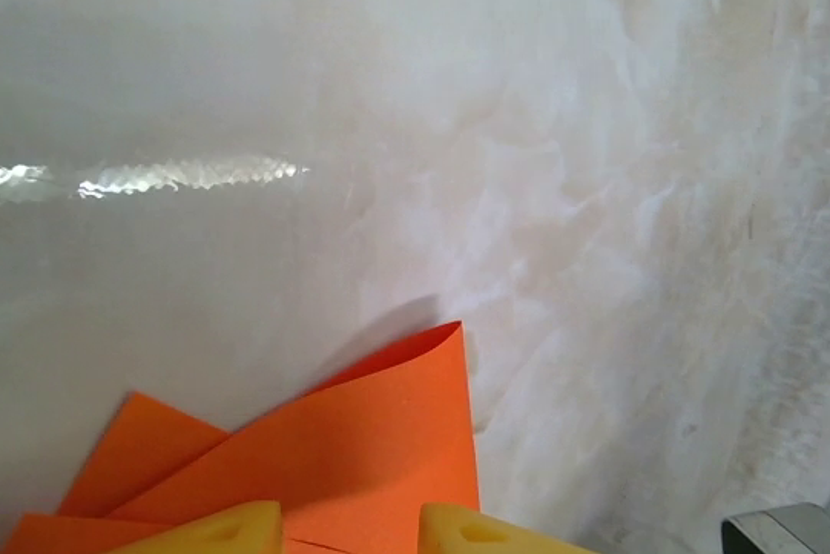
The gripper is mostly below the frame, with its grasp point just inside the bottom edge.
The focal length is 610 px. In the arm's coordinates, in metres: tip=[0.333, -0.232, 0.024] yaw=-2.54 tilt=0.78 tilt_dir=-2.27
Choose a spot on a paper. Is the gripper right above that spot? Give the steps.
Paper: at (372, 447)
Going straight down, the gripper lands at: (320, 511)
Gap right in the picture ~ 0.011 m
Gap up in the picture ~ 0.008 m
Picture right, in the arm's axes = (cos(yaw), sin(yaw)) = (cos(-2.54), sin(-2.54)) = (-0.824, -0.566)
Picture up, in the arm's axes = (-sin(yaw), cos(yaw)) = (0.566, -0.824)
Move = gap right * picture right + gap up * picture up = 0.011 * (-0.824, -0.566) + 0.008 * (0.566, -0.824) = (-0.005, -0.013) m
Goal = tip + move = (0.333, -0.232) + (-0.005, -0.013) = (0.328, -0.245) m
Length of the move = sqrt((-0.005)**2 + (-0.013)**2) = 0.014 m
Lined up (within 0.02 m)? 0.014 < 0.02, so yes
